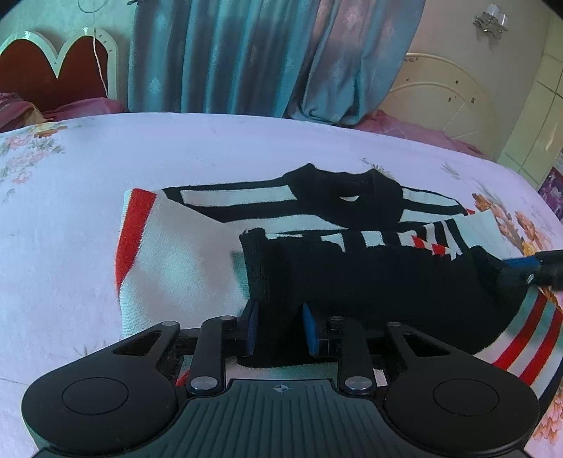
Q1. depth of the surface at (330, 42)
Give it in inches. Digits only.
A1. 38.2

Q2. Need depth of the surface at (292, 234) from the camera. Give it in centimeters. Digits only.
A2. 20.5

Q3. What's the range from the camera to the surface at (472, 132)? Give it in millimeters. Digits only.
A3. 1484

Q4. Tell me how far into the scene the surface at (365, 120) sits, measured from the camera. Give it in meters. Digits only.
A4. 1.318

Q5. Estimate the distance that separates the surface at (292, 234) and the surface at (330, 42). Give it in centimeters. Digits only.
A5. 122.8

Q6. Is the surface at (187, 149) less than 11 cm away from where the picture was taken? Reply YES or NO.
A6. NO.

